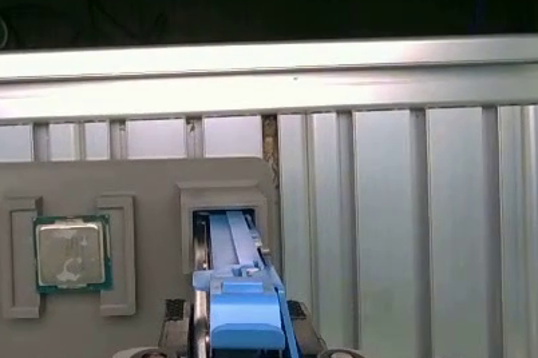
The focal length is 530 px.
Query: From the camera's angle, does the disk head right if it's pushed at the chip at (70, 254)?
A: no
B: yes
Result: A
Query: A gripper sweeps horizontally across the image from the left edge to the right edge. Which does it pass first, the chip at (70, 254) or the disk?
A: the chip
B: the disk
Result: A
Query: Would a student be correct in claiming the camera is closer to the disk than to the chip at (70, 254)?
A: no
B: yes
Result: B
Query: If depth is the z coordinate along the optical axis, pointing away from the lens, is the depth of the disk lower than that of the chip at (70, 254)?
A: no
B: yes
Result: B
